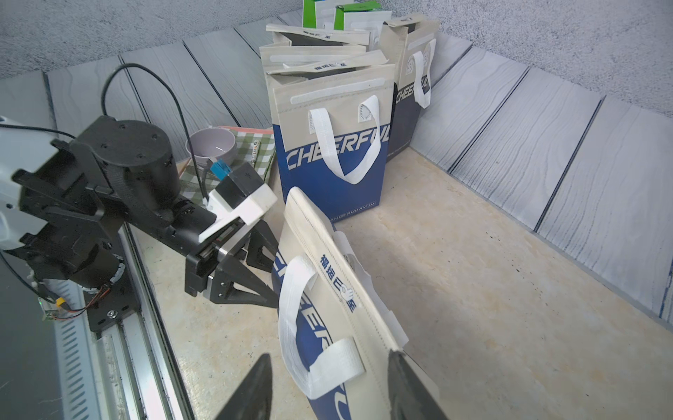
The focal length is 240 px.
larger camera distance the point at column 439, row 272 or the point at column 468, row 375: point at column 439, row 272
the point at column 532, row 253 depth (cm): 47.7
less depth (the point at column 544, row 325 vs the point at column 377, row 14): point at column 544, row 325
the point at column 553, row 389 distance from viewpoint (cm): 35.2
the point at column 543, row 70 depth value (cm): 41.8
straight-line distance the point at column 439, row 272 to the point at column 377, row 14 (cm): 51.5
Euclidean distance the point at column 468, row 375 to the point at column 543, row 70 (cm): 50.2
